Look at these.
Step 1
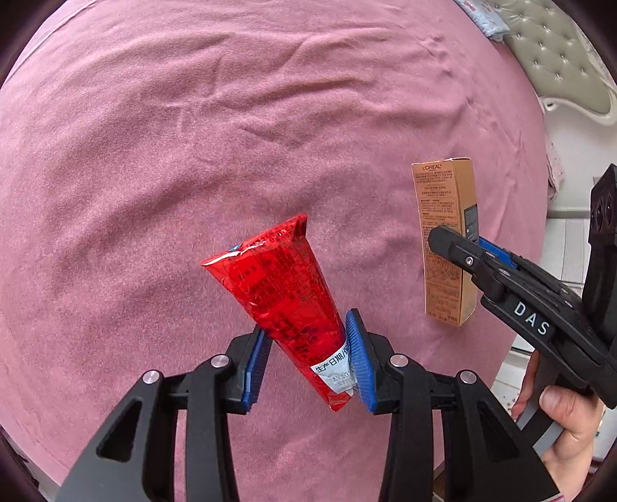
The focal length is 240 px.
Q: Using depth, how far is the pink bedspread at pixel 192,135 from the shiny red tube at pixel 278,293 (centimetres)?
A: Around 11.2 cm.
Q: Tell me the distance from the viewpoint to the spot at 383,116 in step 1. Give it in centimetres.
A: Around 17.3 cm.
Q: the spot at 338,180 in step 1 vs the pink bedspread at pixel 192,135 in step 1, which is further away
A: The spot at 338,180 in step 1.
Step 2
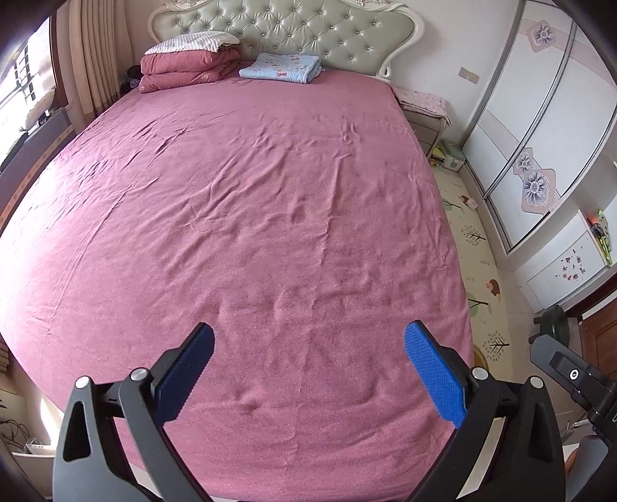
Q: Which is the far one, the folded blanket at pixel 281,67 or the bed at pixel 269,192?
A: The folded blanket.
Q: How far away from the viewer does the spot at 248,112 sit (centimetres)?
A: Around 83.0 cm.
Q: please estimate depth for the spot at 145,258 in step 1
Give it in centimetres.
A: Around 11.5 cm.
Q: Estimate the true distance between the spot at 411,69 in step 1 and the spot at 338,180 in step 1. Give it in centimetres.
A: Around 18.9 cm.
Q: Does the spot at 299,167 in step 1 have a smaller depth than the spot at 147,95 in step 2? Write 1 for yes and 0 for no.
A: 1
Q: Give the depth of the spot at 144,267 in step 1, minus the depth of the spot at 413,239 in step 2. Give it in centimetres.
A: -44.6 cm.
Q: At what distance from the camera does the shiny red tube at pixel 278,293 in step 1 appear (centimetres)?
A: Around 9.3 cm.
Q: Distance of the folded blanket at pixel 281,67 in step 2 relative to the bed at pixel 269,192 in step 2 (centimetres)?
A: Around 118.6 cm.
